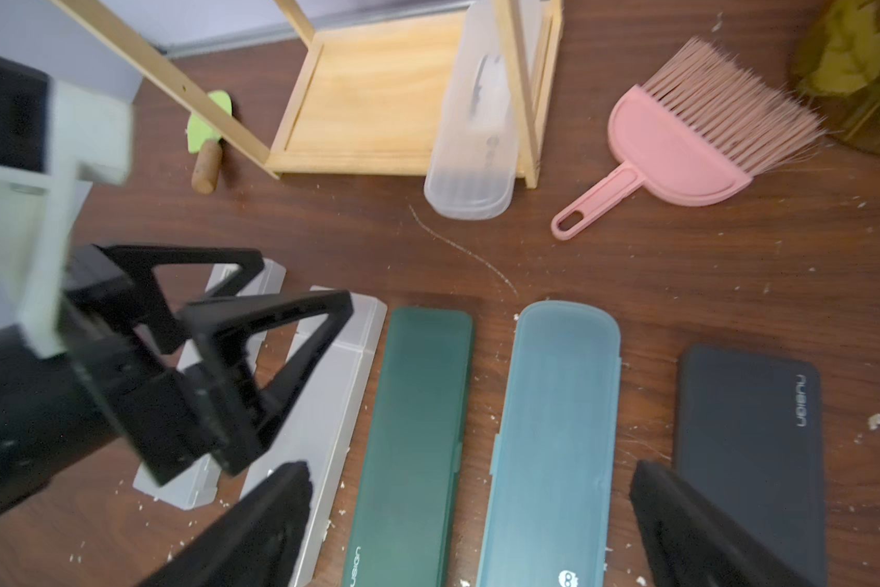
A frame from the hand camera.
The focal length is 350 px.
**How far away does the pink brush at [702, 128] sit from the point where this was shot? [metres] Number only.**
0.291

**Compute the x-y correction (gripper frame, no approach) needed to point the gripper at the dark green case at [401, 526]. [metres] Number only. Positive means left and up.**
+0.038, -0.162

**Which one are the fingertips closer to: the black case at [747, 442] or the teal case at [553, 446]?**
teal case

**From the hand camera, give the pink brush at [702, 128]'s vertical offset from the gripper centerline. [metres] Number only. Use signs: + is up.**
+0.066

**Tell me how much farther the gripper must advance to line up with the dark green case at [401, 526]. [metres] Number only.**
0.085

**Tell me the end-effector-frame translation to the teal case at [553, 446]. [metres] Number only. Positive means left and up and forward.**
-0.067, -0.111, +0.106

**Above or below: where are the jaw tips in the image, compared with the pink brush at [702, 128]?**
below

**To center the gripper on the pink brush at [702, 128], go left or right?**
right

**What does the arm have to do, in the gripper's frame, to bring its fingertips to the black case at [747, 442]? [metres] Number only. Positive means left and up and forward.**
-0.172, -0.082, +0.085

